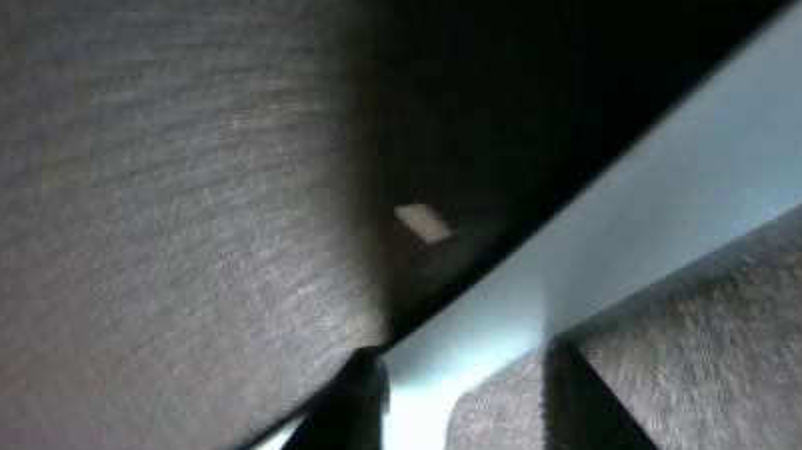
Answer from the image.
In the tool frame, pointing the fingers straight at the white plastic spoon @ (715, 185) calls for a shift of 3.3 centimetres right and 3.2 centimetres up.
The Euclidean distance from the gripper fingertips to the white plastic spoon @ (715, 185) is 4.7 centimetres.
